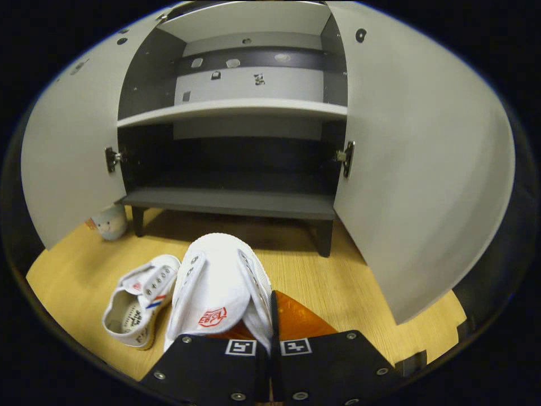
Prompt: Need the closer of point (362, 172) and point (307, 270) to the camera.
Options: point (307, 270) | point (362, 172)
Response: point (362, 172)

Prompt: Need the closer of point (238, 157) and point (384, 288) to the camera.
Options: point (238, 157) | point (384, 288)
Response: point (384, 288)

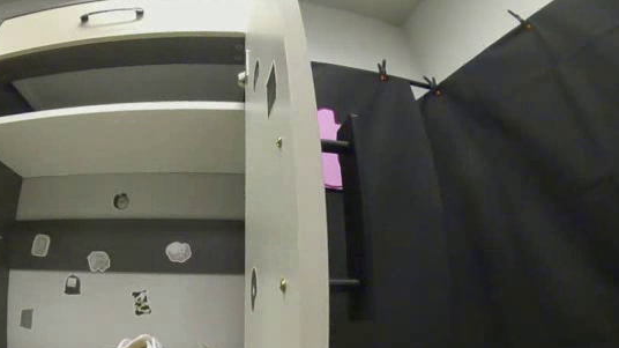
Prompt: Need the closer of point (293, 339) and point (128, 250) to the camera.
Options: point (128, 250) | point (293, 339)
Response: point (293, 339)

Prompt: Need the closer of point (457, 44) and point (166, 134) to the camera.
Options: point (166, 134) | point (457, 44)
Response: point (166, 134)

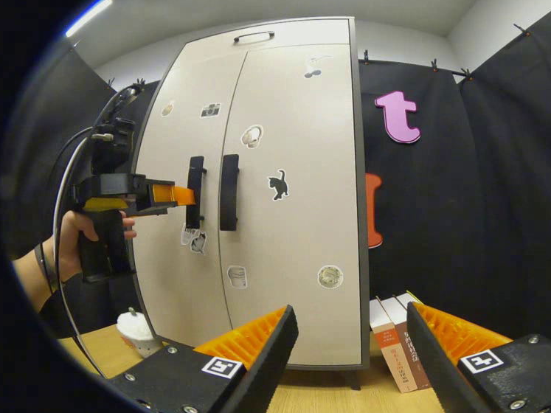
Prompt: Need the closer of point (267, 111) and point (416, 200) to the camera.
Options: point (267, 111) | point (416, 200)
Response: point (267, 111)

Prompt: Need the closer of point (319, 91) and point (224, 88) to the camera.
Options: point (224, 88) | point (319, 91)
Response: point (319, 91)

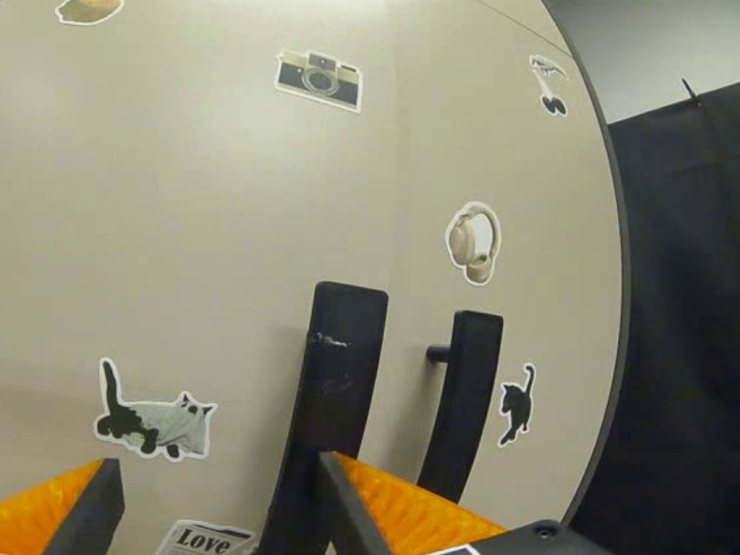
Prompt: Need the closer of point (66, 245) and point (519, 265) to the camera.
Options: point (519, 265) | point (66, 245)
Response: point (66, 245)

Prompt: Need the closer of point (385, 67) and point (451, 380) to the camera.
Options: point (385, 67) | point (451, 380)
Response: point (451, 380)

